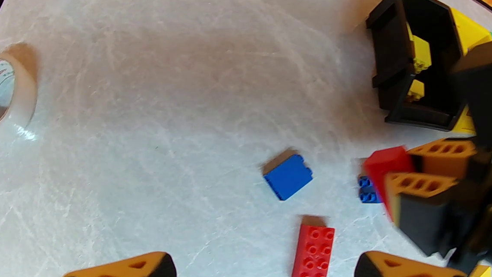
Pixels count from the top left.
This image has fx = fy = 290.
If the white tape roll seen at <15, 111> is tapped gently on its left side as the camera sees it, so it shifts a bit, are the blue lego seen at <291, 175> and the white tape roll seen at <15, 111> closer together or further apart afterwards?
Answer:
closer together
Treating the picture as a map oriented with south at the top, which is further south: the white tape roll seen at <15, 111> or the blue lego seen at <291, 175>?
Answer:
the white tape roll
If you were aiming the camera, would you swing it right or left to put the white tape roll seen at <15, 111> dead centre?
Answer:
left
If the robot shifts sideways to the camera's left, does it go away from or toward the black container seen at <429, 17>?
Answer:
away from
